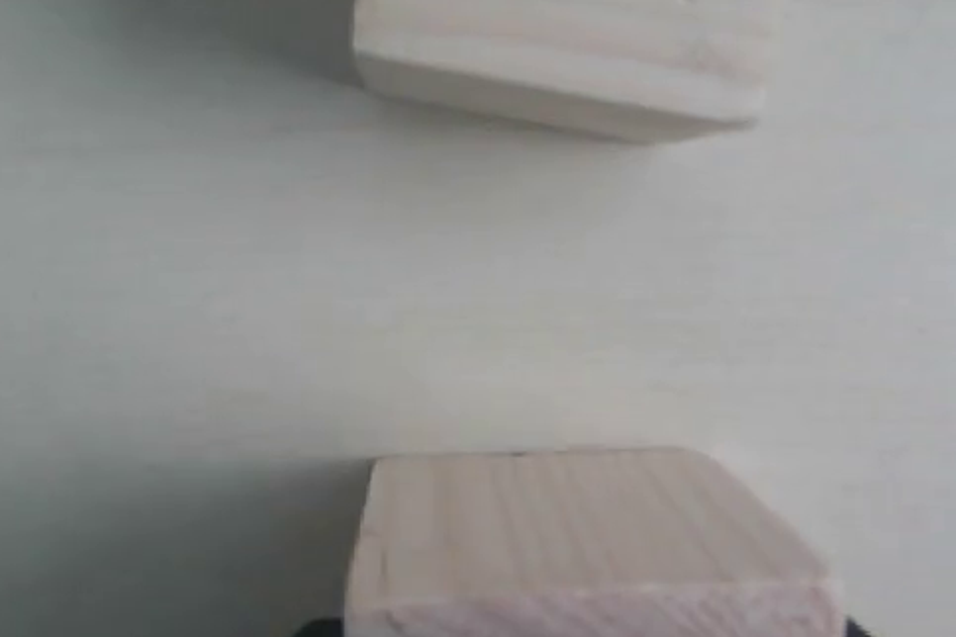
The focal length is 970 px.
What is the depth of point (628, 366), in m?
0.141
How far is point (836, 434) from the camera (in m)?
0.147
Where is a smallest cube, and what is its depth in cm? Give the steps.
Location: (555, 58)
Endpoints: (355, 59), (764, 59)
Size in the image = 764 - 355 = 409 px
Actual size ~ 4.0 cm
Depth = focal length * actual size / size in the image = 970 * 4.0 / 409 = 9.5 cm
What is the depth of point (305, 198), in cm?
13.1
